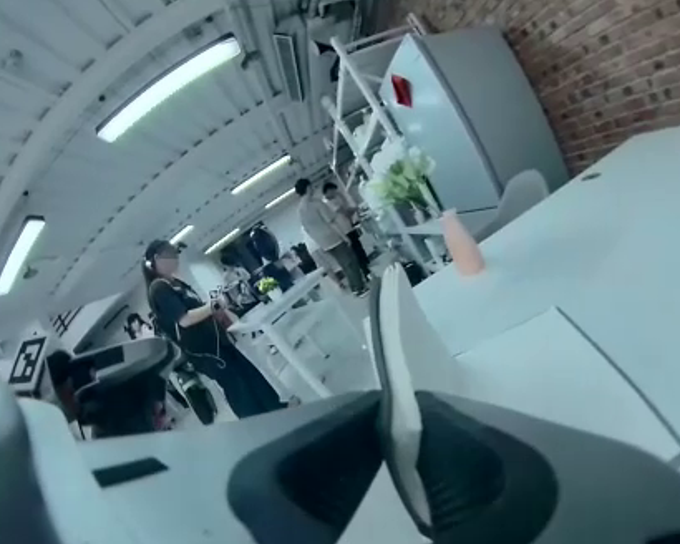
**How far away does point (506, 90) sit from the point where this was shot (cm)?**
around 86.4 cm

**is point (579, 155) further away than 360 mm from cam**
yes

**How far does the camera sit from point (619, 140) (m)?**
around 0.613 m

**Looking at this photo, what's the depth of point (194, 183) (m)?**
around 4.040 m

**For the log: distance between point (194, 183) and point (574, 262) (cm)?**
around 494.1 cm

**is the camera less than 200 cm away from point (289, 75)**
no

